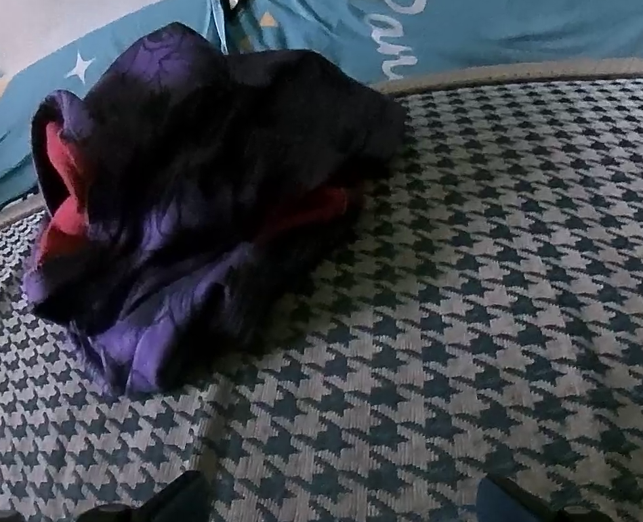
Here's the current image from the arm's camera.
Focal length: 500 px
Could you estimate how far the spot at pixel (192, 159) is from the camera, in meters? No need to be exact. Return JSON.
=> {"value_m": 0.28}
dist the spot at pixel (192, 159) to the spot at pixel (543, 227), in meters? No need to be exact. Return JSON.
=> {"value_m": 0.21}
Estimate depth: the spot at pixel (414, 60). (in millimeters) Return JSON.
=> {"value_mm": 507}
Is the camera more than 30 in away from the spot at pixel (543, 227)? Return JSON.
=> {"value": false}
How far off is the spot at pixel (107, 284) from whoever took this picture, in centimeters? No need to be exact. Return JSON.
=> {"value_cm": 28}
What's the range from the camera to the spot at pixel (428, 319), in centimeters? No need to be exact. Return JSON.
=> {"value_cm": 26}
